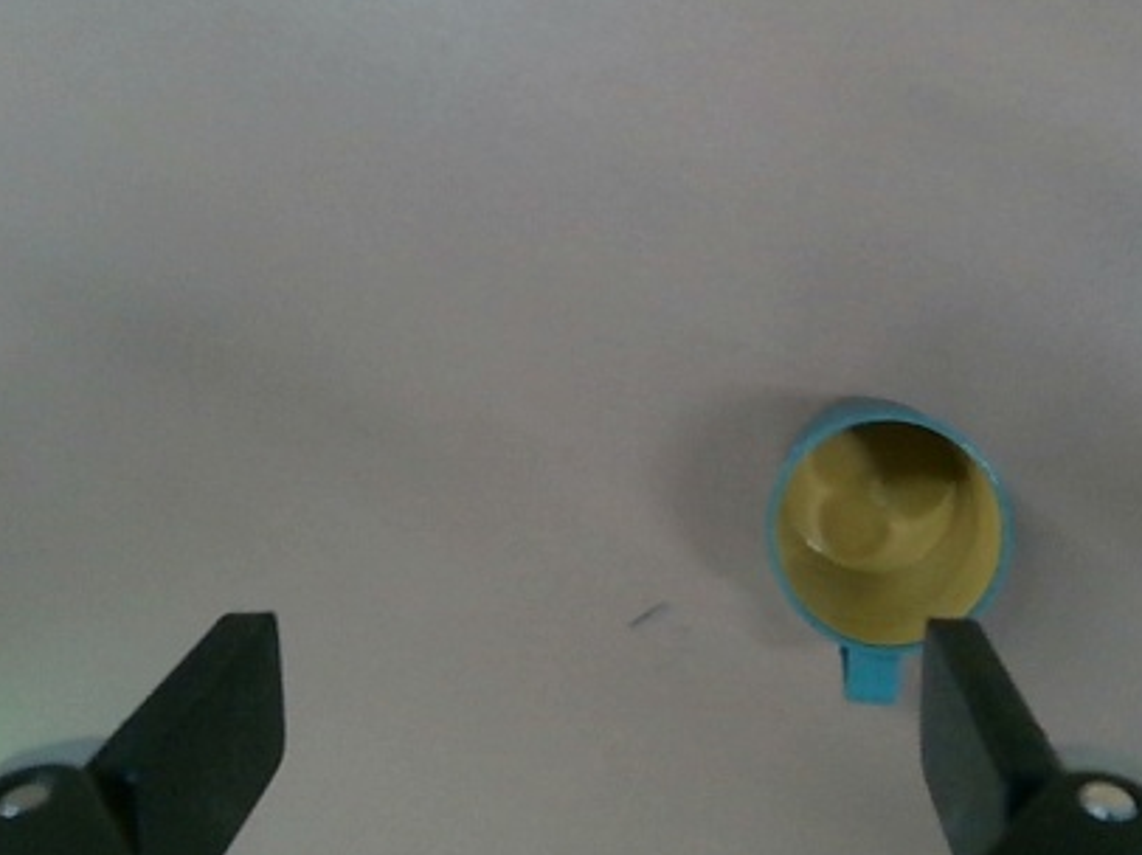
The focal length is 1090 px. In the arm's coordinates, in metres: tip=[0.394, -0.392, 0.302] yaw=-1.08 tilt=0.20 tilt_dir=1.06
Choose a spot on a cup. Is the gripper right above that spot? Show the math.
Cup: at (890, 516)
Where the gripper would land: (729, 469)
Offset right in the picture ≈ 0.068 m
Offset up in the picture ≈ -0.019 m
Picture right, in the arm's axes = (cos(yaw), sin(yaw)) = (cos(-1.08), sin(-1.08)) = (0.471, -0.882)
Picture up, in the arm's axes = (-sin(yaw), cos(yaw)) = (0.882, 0.471)
Move = offset right · picture right + offset up · picture up = 0.068 · (0.471, -0.882) + (-0.019) · (0.882, 0.471) = (0.015, -0.069) m
New position = tip + move = (0.394, -0.392) + (0.015, -0.069) = (0.409, -0.461) m
Distance to move = √(0.015² + (-0.069)²) = 0.071 m
Lined up (within 0.02 m)? 0.071 ≥ 0.02, so no
